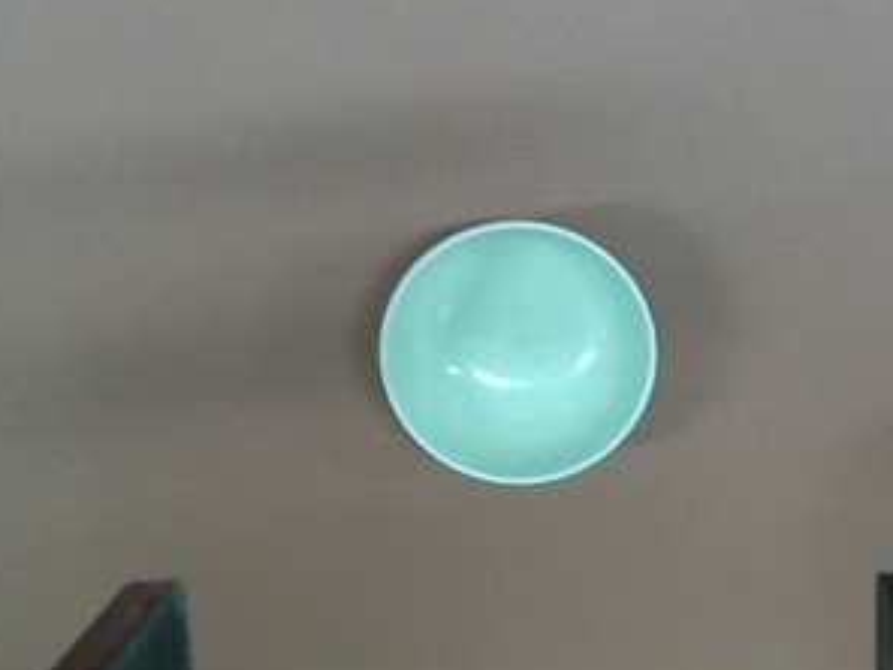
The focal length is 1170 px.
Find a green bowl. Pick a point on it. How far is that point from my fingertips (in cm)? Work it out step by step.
Where the fingertips would meet: pixel (536, 589), depth ≈ 16.4 cm
Green bowl: pixel (517, 339), depth ≈ 61.6 cm
Forward = object depth - fingertip depth = 61.6 - 16.4 = 45.2 cm
Right of the fingertips ≈ -4.0 cm
Down from the fingertips ≈ 3.2 cm
Straight-line distance = √(forward² + right² + down²) = √(45.2² + (-4.0)² + 3.2²) = 45.5 cm
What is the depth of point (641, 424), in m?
0.632
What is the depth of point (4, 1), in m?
0.586
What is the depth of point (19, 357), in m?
0.620
